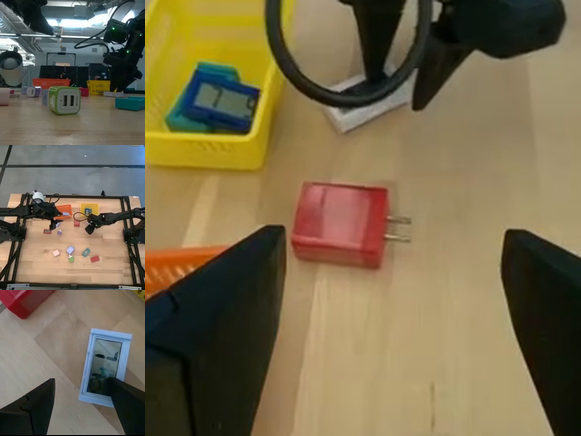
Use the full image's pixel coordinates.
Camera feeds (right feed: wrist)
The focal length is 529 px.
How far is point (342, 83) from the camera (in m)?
0.417
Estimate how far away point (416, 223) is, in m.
0.346
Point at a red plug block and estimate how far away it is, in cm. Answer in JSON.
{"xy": [342, 222], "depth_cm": 32.2}
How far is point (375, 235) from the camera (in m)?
0.315
